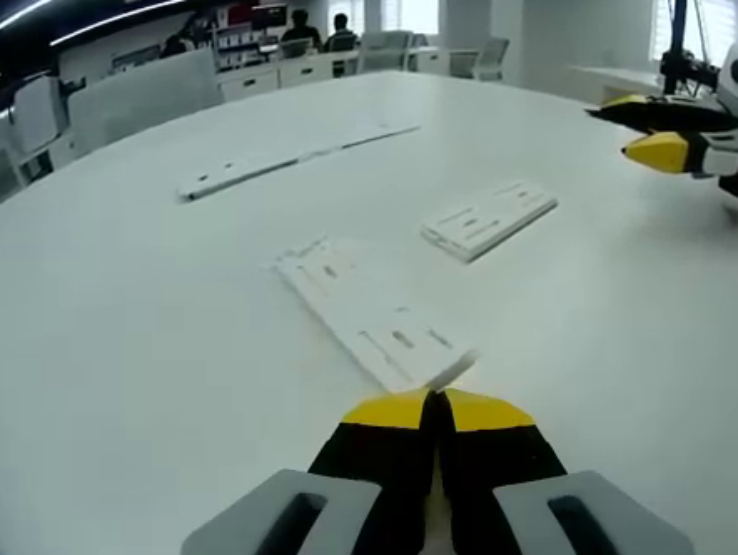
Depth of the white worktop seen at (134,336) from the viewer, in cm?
Maybe 18 cm.

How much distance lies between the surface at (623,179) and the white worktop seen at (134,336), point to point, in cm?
About 43 cm.

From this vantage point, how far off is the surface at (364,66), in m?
The camera is 2.60 m from the surface at (364,66).

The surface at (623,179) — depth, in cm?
Estimated at 27 cm.

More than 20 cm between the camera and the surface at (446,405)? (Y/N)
N

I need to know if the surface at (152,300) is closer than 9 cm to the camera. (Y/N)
N

